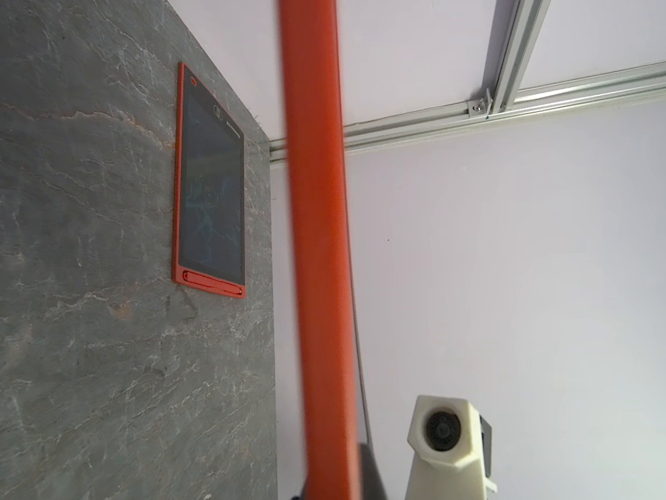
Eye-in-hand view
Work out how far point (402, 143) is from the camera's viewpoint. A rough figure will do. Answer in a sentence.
Its depth is about 66 cm.
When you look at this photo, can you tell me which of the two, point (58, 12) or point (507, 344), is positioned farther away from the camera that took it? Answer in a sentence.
Point (507, 344) is more distant.
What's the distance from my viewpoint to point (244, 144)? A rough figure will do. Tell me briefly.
About 53 cm from the camera.
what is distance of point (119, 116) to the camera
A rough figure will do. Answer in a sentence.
It's about 30 cm away.
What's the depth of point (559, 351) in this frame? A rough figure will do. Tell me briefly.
55 cm, roughly.
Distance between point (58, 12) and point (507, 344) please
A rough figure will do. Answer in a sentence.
That's roughly 63 cm.
